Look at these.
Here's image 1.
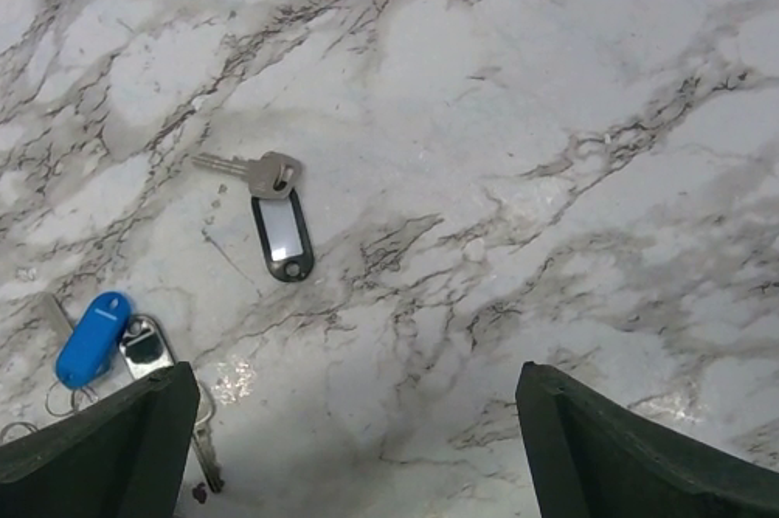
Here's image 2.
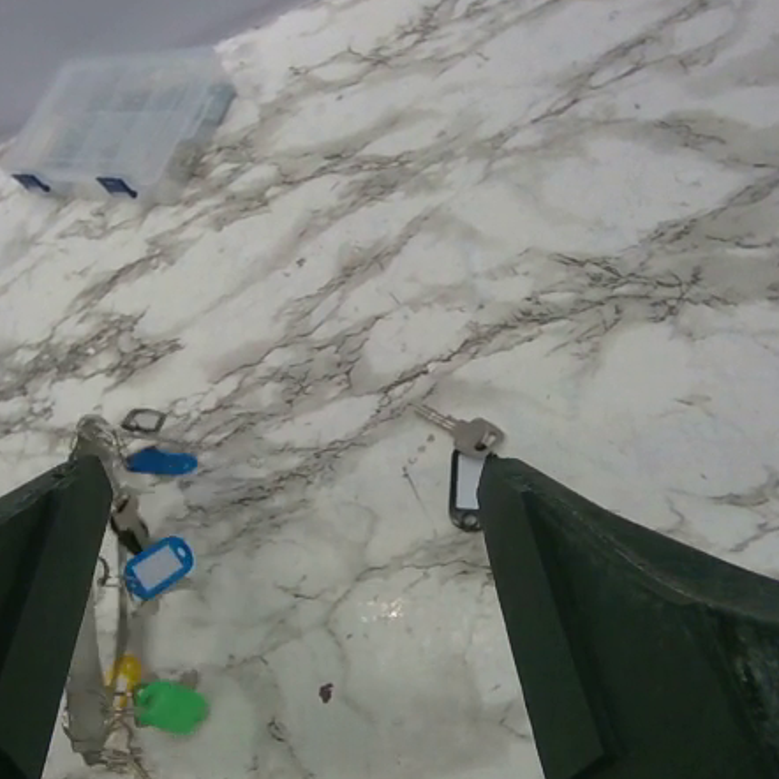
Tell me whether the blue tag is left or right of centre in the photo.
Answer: Left
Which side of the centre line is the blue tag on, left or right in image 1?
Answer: Left
